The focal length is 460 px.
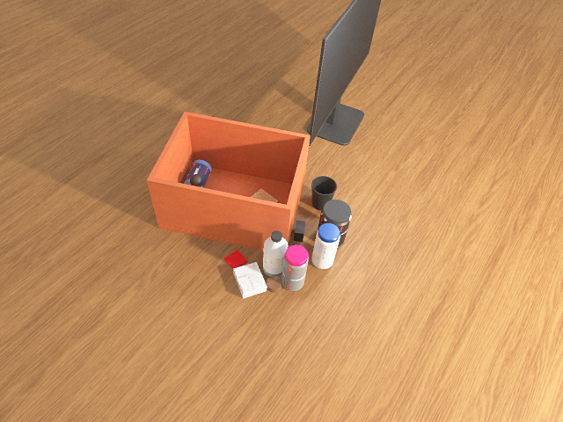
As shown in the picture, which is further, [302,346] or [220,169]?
[220,169]

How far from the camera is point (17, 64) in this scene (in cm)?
188.6

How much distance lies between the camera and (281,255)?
1246 millimetres

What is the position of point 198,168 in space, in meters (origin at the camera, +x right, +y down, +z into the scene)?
(-0.270, -0.139, 1.490)

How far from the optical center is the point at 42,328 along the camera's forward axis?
3.920 ft

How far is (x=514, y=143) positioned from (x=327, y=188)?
2.655ft

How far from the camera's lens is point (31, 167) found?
154.0 centimetres

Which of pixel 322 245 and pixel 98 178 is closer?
pixel 322 245

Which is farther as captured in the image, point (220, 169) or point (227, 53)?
point (227, 53)

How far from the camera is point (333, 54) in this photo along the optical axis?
1326mm

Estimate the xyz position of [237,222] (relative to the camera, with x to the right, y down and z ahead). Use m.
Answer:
(-0.124, 0.034, 1.304)

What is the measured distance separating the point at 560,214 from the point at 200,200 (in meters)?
1.200

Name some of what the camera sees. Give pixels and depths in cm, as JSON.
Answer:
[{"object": "block", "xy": [299, 230], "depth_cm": 138.6}, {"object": "cylinder", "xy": [274, 284], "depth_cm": 129.2}, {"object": "bottle", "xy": [274, 254], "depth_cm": 124.1}, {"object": "box", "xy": [250, 280], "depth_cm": 128.9}]

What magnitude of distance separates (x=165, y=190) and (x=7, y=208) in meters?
0.564

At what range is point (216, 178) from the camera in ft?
5.099

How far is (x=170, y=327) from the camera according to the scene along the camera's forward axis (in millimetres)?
1216

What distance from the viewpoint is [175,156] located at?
1389 millimetres

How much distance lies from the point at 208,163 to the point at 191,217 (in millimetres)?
258
